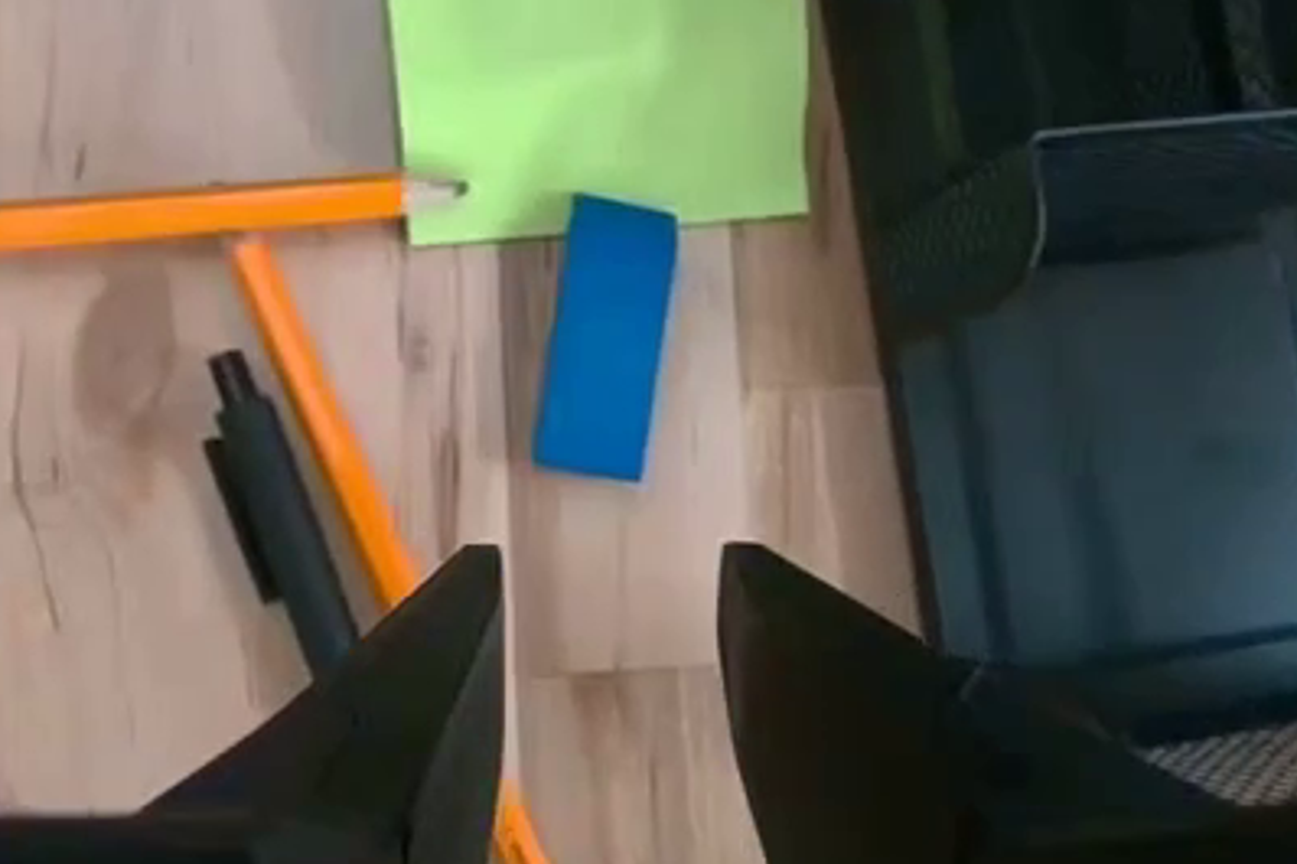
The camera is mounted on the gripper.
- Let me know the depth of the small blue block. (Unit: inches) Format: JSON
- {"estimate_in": 7}
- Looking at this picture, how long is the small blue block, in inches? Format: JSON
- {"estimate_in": 2}
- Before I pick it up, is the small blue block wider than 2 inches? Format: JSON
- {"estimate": false}
